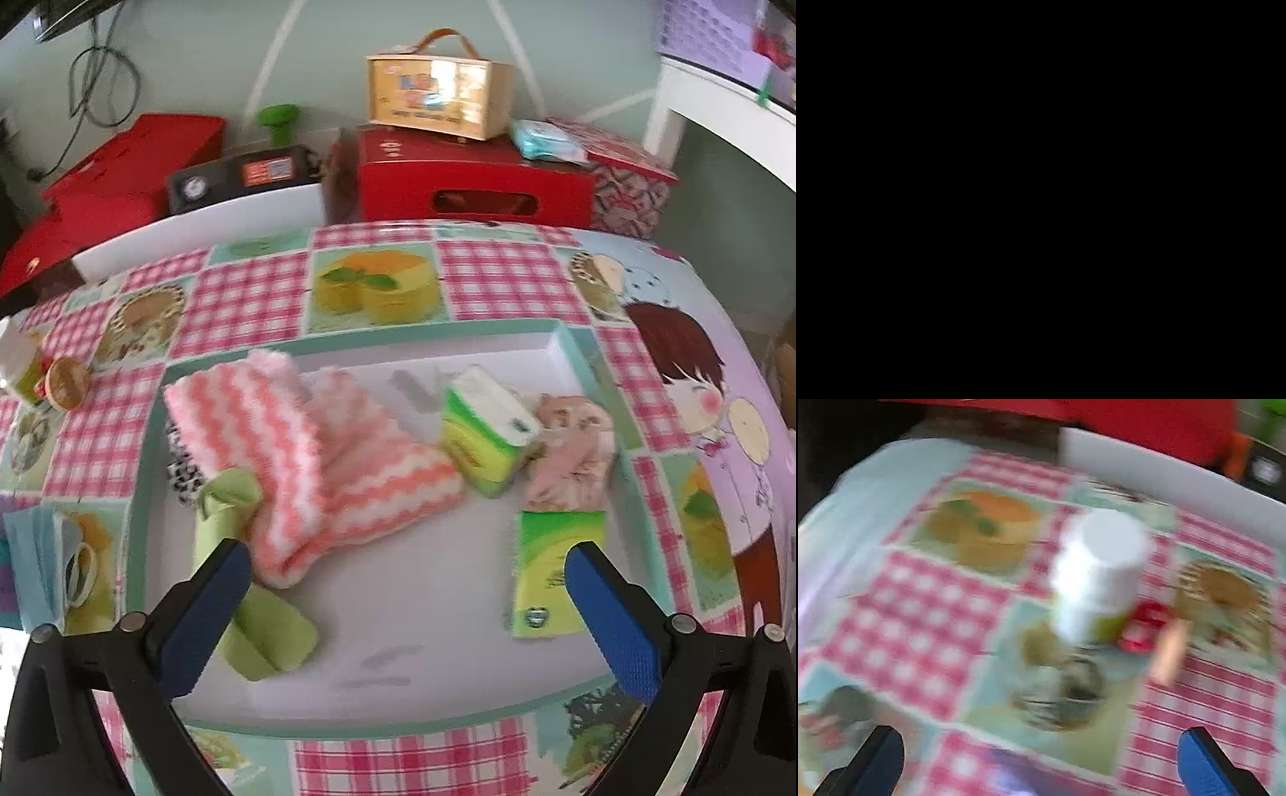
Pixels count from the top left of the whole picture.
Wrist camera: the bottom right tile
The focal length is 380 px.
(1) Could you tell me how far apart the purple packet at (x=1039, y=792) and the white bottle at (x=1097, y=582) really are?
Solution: Close to 123 millimeters.
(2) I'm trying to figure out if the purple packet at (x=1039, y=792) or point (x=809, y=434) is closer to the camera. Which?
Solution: The purple packet at (x=1039, y=792), it seems.
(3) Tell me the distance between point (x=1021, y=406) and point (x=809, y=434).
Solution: approx 343 millimeters
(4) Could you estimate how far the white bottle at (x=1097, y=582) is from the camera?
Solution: Maybe 221 millimeters.
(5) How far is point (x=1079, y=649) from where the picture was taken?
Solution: 290 millimeters.
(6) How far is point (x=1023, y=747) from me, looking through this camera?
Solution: It's 239 millimeters away.
